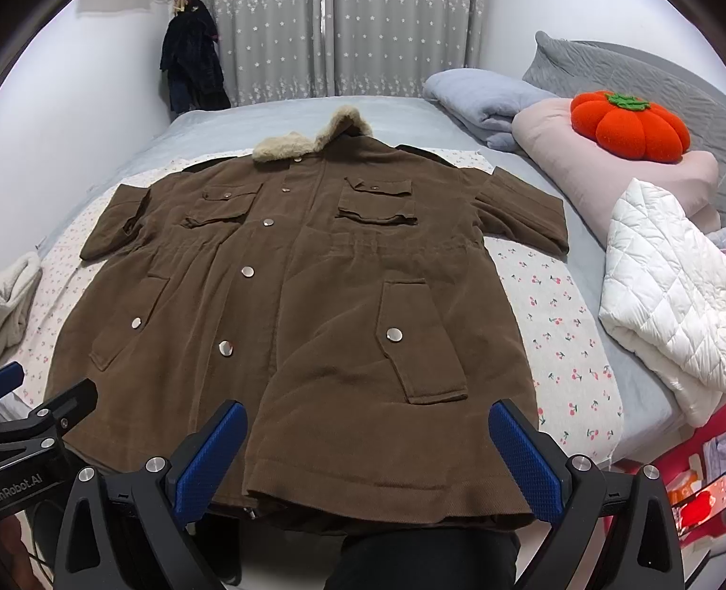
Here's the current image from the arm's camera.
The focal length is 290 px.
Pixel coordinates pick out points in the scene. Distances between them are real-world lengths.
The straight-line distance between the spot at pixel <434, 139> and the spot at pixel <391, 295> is 74 cm.
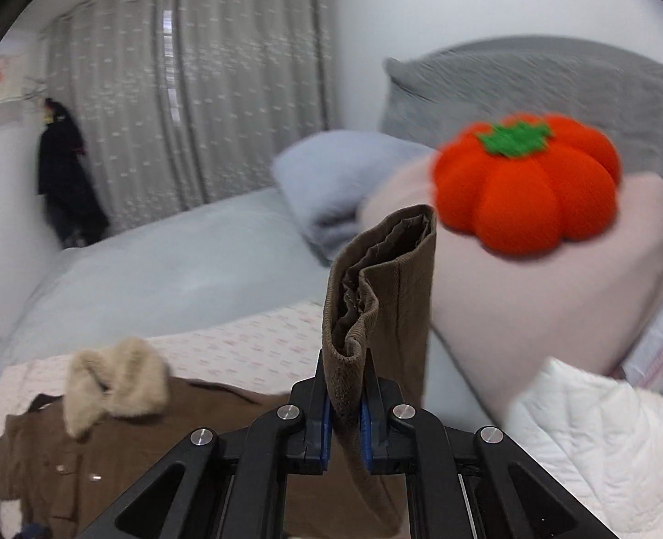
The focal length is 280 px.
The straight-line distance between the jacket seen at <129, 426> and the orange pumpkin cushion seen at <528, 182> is 73 cm.
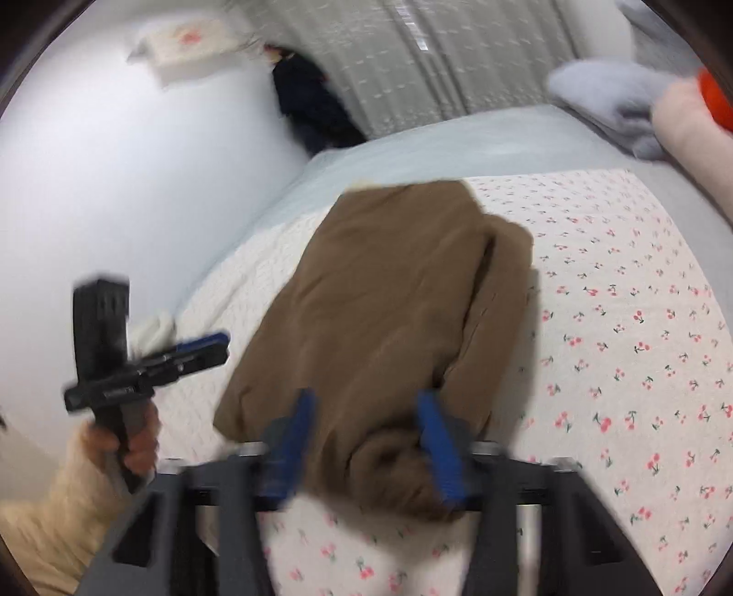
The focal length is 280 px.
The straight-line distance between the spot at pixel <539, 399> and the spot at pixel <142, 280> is 153 cm.
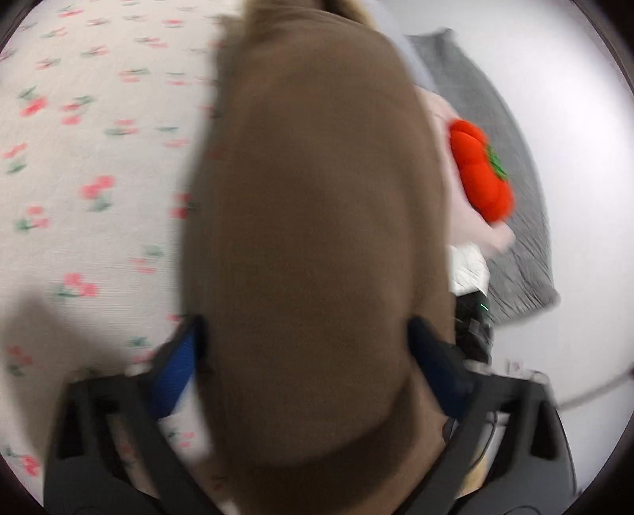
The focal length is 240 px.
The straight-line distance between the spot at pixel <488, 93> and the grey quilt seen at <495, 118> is 19 cm.
